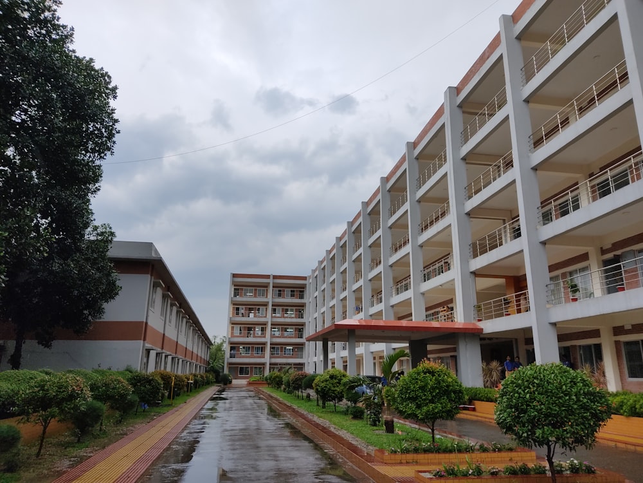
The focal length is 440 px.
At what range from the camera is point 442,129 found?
929 inches

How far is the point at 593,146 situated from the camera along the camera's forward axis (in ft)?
49.9

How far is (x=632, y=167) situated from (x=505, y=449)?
36.3 feet

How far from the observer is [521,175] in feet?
54.2

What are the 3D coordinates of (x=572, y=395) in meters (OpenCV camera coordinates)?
(3.44, 2.10, 6.09)

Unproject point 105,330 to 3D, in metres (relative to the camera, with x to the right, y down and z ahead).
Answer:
(-9.70, 3.98, 20.00)

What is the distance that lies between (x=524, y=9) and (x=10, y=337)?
25008mm

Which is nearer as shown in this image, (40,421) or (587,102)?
(40,421)

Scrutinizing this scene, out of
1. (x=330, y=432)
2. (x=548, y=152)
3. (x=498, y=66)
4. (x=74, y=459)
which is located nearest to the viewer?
(x=74, y=459)

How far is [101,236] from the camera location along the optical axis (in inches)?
687

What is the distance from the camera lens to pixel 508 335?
19891 millimetres

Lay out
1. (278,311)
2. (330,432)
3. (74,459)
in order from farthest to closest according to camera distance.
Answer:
(278,311) → (330,432) → (74,459)

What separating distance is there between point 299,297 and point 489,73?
52.1 meters

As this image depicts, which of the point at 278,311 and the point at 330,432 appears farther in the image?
the point at 278,311

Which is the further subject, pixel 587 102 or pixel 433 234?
pixel 433 234

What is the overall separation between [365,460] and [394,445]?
1794 millimetres

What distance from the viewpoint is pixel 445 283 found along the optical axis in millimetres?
22688

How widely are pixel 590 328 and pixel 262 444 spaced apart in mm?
13228

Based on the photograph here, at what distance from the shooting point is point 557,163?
16562 millimetres

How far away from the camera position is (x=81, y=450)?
941 cm

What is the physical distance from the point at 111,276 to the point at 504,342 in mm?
19089

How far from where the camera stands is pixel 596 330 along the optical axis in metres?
16.6

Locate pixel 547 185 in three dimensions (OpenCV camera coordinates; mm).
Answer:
(9449, -2352, 18594)
